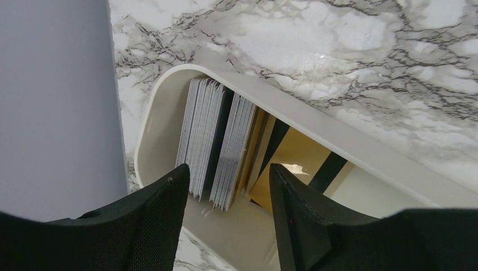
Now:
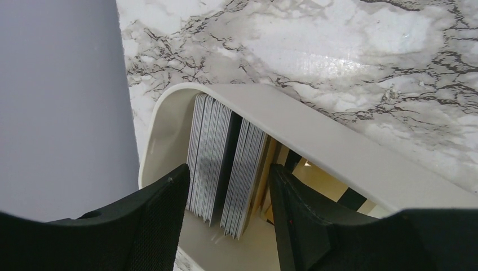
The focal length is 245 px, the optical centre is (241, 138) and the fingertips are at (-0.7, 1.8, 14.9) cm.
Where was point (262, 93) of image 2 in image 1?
[250, 81]
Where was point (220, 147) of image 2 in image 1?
[212, 126]
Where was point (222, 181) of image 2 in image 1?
[212, 159]
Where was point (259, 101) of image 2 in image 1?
[246, 85]
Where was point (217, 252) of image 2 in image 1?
[207, 223]
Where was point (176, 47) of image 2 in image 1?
[167, 42]
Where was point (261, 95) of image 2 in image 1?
[249, 82]
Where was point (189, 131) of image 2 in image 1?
[182, 114]
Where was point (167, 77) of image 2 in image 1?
[157, 69]
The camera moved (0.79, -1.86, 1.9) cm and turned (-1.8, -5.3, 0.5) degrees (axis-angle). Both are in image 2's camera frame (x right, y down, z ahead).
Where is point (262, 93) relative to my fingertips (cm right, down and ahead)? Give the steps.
Same point in image 1: (250, 81)
Lens distortion: small
With the camera's turn undone = (250, 81) rotated by (1.8, 5.3, -0.5) degrees = (272, 72)
Shift in y = 72 - 93 = -21 px
Pixels from centre = 72 - 138 = -66 px
Depth = (focal length * move down - pixels from centre * move ahead) / shift = (245 * (-1.86) - (-66) * 1.9) / (-21) = (-455.7 - (-125.4)) / (-21) = -330.3 / (-21) = 15.7 cm
Right of the camera = (x - centre x) * depth / focal length = (262 - 241) * 15.7 / 245 = 1.3 cm
Down from the camera = (y - centre y) * depth / focal length = (93 - 138) * 15.7 / 245 = -2.9 cm
Offset = (right, down, depth) - fingertips = (1.3, -2.9, 15.7) - (-0.7, 1.8, 14.9) = (2.0, -4.7, 0.8) cm
If I closed now, would that point be between the fingertips? no
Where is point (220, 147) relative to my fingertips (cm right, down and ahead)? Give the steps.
Same point in image 1: (212, 126)
Lens distortion: small
With the camera's turn undone = (212, 126) rotated by (1.8, 5.3, -0.5) degrees = (235, 119)
Shift in y = 119 - 147 = -28 px
Pixels from centre = 119 - 138 = -19 px
Depth = (focal length * move down - pixels from centre * move ahead) / shift = (245 * (-1.86) - (-19) * 1.9) / (-28) = (-455.7 - (-36.1)) / (-28) = -419.6 / (-28) = 15.0 cm
Right of the camera = (x - centre x) * depth / focal length = (220 - 241) * 15.0 / 245 = -1.3 cm
Down from the camera = (y - centre y) * depth / focal length = (147 - 138) * 15.0 / 245 = 0.6 cm
Offset = (right, down, depth) - fingertips = (-1.3, 0.6, 15.0) - (-0.7, 1.8, 14.9) = (-0.6, -1.2, 0.1) cm
If I closed now, would that point be between the fingertips? maybe
